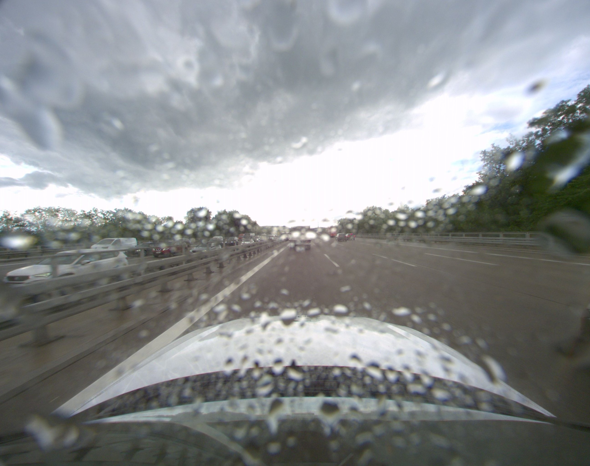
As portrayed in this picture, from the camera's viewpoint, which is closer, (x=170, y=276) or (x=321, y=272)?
(x=170, y=276)

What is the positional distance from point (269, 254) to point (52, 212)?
92.3 m

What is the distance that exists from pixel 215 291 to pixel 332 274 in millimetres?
4197

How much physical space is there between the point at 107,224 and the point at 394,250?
251 ft

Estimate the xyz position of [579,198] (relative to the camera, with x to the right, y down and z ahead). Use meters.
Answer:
(21.97, -2.57, 17.30)

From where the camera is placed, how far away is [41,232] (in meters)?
61.9

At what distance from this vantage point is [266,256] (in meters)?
15.1

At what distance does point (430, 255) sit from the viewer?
47.9ft

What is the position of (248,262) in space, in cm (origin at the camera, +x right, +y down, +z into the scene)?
(-259, 159, 1138)

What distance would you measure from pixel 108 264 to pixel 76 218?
9135 centimetres

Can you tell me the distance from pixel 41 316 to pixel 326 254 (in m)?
14.0

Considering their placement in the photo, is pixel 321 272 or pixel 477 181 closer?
pixel 321 272

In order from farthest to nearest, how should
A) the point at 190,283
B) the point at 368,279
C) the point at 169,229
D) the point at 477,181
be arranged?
the point at 169,229 → the point at 477,181 → the point at 368,279 → the point at 190,283

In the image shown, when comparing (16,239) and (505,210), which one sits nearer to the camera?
(505,210)

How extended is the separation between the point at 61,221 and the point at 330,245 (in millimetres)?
86624

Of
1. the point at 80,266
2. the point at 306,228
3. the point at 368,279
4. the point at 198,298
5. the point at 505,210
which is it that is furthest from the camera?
the point at 505,210

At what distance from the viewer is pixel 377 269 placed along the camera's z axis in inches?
356

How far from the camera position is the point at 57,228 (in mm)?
64167

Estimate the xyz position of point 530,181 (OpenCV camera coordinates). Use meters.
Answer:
(27.92, -5.94, 26.58)

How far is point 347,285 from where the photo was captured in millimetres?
6365

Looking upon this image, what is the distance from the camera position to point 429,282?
6766 millimetres

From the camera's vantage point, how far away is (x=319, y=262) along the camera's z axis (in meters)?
11.7

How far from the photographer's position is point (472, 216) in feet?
88.9
